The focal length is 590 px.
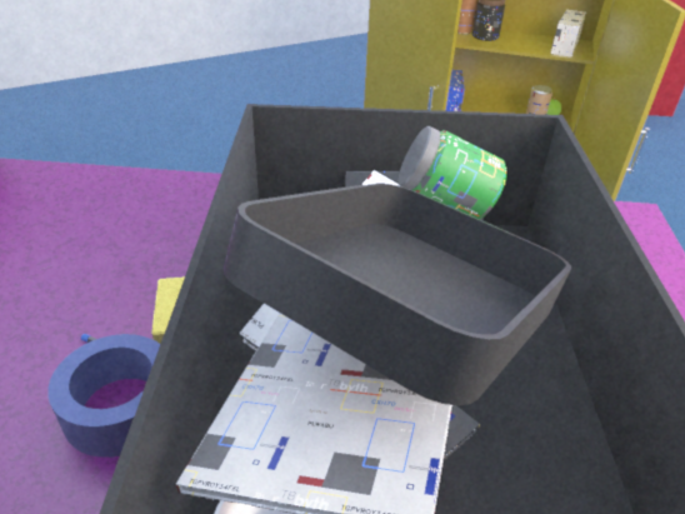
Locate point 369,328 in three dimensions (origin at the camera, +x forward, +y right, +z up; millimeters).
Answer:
(355, 16, -43)

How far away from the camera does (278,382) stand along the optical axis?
1.533 ft

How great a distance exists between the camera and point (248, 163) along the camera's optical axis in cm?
73.9

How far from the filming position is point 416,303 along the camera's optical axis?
1.516 ft

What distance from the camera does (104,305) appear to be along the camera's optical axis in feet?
2.310

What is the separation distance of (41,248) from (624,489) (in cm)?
73.7

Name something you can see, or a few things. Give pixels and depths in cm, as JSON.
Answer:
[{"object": "tray", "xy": [406, 264], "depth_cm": 53.6}, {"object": "book", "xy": [323, 439], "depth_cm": 41.0}, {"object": "jar", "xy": [453, 171], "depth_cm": 64.4}]

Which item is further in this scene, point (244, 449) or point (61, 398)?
point (61, 398)

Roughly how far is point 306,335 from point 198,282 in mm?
104

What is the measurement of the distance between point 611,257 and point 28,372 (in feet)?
1.999

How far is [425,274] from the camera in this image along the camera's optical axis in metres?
0.527

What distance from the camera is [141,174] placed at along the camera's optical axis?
3.092 feet

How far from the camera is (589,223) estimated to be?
0.639m

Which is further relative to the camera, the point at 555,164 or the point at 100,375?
the point at 555,164

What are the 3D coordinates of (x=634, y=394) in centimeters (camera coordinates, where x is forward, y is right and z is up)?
(52.4, 25.8, -12.2)

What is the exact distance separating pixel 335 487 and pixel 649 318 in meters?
0.310

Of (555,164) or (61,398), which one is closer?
(61,398)

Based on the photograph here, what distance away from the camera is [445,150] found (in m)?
0.642
